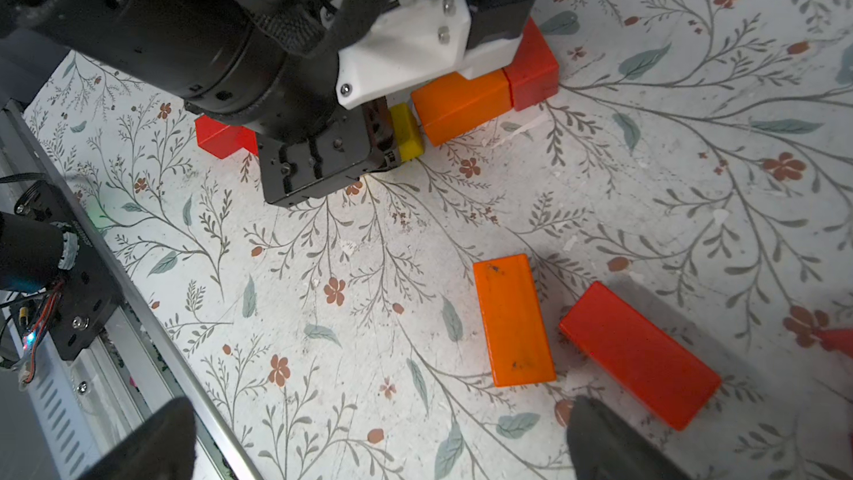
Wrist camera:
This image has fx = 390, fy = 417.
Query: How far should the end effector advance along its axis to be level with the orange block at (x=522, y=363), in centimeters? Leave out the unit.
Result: 7.6
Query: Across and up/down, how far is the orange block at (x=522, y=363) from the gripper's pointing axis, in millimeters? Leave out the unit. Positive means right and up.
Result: [65, -65]
